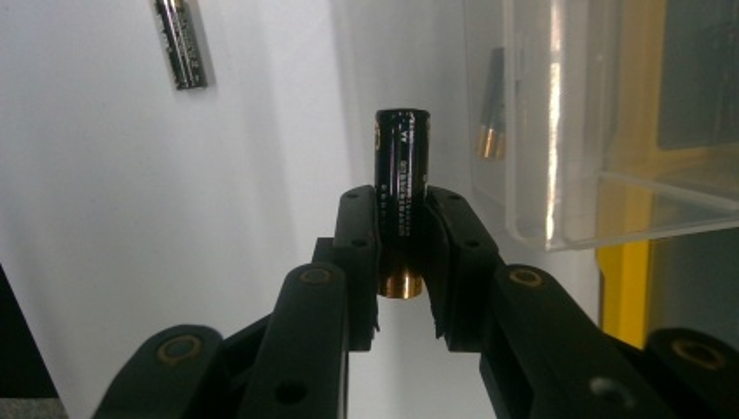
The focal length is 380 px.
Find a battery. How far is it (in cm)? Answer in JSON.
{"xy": [175, 42], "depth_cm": 16.5}
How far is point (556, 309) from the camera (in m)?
0.063
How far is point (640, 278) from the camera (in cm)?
21.6
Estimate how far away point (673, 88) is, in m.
0.180
